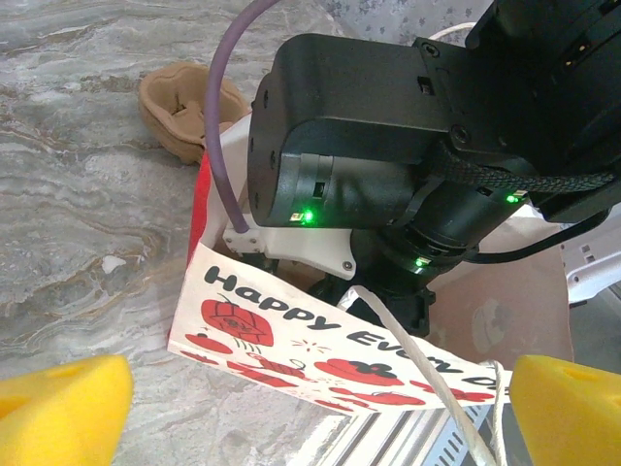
<question>Tell me how far into the scene the red-and-white paper bag at column 290, row 335 sits, measured from the camera. (Unit: cm)</question>
<answer>The depth is 22.7 centimetres.</answer>
<question>Say which is more distant from the camera: the spot at pixel column 431, row 116 or the spot at pixel column 82, row 160.</question>
<answer>Farther: the spot at pixel column 82, row 160</answer>
<question>Need the closer of the spot at pixel column 589, row 395 and the spot at pixel column 8, row 161 to the camera.</question>
<answer>Pretty sure it's the spot at pixel column 589, row 395.</answer>
<question>The spot at pixel column 105, row 113 is how far from the camera in cm?</question>
<answer>45.5 centimetres from the camera.</answer>
<question>Between the spot at pixel column 169, row 442 and the spot at pixel column 179, row 154, what's closest to the camera?</question>
<answer>the spot at pixel column 169, row 442</answer>
